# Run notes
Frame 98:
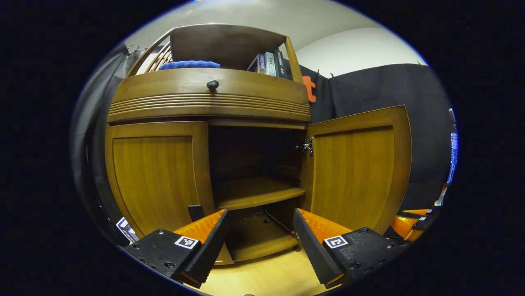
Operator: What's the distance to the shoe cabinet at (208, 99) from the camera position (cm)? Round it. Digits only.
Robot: 25
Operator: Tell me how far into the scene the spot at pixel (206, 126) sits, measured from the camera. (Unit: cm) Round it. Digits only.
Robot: 25
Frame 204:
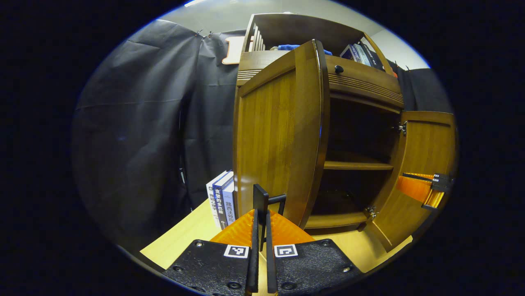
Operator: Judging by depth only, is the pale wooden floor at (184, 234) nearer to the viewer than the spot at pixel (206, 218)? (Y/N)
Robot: Y
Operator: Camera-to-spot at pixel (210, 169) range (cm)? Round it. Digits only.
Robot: 78
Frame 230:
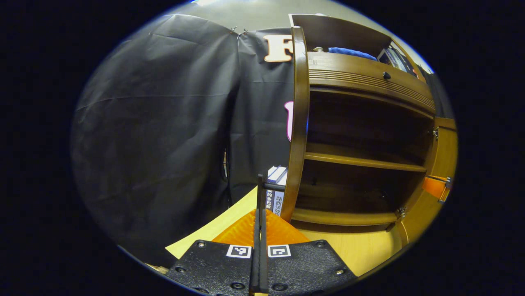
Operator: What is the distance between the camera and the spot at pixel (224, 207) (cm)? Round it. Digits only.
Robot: 81
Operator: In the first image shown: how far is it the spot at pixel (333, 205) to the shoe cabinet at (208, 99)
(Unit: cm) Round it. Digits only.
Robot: 42
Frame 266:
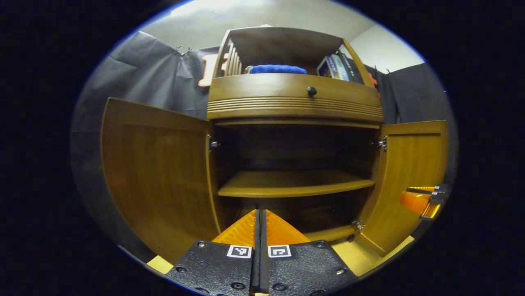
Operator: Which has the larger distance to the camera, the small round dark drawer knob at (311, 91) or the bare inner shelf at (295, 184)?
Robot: bare inner shelf
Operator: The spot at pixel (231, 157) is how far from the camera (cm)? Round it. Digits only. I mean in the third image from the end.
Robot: 79
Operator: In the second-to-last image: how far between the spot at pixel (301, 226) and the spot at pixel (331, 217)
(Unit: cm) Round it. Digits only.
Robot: 15
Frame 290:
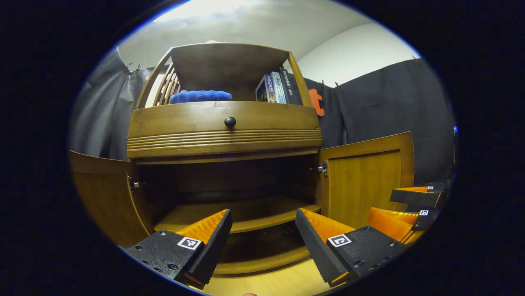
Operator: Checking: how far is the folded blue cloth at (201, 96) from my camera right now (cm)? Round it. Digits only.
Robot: 31
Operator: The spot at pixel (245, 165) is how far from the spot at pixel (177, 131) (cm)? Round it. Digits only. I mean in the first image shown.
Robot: 40
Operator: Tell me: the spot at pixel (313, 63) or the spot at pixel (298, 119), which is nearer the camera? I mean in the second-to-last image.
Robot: spot at pixel (298, 119)
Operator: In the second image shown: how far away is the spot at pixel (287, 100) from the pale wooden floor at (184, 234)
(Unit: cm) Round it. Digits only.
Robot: 60
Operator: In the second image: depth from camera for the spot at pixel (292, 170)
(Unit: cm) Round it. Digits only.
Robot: 14
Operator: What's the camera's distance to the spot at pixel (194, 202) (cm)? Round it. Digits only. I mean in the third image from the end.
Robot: 55
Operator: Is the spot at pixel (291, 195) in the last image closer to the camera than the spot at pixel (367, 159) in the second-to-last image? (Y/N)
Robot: N
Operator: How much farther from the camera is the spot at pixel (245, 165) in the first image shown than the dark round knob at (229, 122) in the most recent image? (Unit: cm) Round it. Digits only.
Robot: 31
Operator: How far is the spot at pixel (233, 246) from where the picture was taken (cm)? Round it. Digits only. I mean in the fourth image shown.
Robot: 6
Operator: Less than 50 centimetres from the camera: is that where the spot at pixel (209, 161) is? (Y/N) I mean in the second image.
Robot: N
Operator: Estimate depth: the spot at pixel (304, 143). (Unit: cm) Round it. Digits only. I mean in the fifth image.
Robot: 35
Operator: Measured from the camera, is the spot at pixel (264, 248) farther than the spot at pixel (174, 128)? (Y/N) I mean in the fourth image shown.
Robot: N
